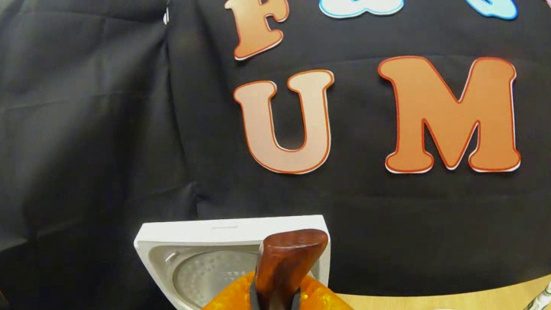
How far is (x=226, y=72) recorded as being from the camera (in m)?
0.756

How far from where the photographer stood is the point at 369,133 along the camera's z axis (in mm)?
554

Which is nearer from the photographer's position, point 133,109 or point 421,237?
point 421,237

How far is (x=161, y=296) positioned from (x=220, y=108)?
810 mm

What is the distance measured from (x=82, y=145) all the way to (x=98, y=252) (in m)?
0.368

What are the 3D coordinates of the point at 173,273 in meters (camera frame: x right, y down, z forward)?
(-0.121, 0.159, 0.237)

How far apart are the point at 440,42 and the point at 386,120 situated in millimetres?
277

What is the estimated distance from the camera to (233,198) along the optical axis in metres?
0.837

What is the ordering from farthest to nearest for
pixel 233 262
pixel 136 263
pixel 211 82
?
pixel 211 82 > pixel 136 263 > pixel 233 262

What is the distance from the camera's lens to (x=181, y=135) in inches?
33.90

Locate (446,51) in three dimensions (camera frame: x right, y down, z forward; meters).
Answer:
(0.407, -0.284, 0.424)

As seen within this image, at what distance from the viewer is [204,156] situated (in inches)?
33.46

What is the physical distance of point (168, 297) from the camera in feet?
0.823

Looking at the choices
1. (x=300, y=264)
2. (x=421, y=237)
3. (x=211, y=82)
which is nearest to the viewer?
(x=300, y=264)

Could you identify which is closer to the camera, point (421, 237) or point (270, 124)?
point (421, 237)

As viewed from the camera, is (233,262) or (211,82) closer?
(233,262)

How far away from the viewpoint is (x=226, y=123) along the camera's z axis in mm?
804

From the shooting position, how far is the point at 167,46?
2.761 feet

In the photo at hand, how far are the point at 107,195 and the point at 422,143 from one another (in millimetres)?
878

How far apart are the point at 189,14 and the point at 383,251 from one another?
116.6 centimetres

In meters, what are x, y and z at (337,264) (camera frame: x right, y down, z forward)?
(0.189, 0.371, 0.647)

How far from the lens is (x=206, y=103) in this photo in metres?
0.814

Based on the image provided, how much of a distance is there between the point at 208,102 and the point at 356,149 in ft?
1.739
